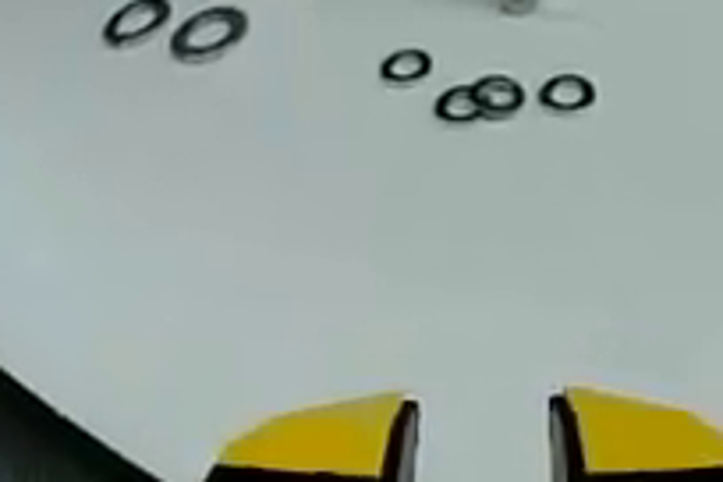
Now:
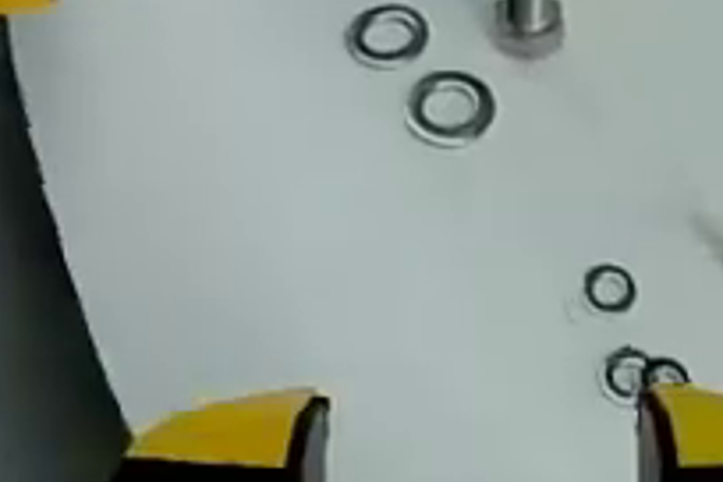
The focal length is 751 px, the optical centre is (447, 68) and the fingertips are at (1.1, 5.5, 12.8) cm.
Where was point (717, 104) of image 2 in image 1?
out of view
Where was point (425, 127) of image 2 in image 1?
[192, 54]
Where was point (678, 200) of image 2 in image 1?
out of view
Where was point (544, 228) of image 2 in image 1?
[327, 63]
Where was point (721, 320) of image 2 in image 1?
[510, 40]
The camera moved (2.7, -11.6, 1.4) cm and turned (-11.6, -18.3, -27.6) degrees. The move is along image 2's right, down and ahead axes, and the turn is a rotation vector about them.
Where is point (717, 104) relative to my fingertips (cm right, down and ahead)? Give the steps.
In image 1: out of view, so can't triangulate
Estimated depth ≈ 30.0 cm
Right of the camera ≈ 11.3 cm
Down from the camera ≈ 1.5 cm
From the fingertips = (right, down, depth) - fingertips = (11.3, 1.5, 30.0) - (1.1, 5.5, 12.8) = (10.2, -4.0, 17.2) cm
If I closed now, would that point be between the fingertips? no
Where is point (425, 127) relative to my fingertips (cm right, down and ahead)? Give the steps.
In image 1: (192, 54)
Lens distortion: small
With the camera's turn undone = (192, 54) rotated by (11.6, 18.3, 27.6) degrees = (499, -152)
Shift in y = -152 - 127 = -279 px
Pixels from centre = -152 - 68 = -220 px
Depth = (focal length × move down - pixels from centre × move ahead) / shift = (751 × (-11.6) - (-220) × 1.4) / (-279) = (-8711.6 - (-308)) / (-279) = -8403.6 / (-279) = 30.1 cm
Right of the camera = (x - centre x) × depth / focal length = (425 - 447) × 30.1 / 751 = -0.9 cm
Down from the camera = (y - centre y) × depth / focal length = (127 - 68) × 30.1 / 751 = 2.4 cm
From the fingertips = (right, down, depth) - fingertips = (-0.9, 2.4, 30.1) - (1.1, 5.5, 12.8) = (-2.0, -3.1, 17.3) cm
If I closed now, would that point be between the fingertips? no
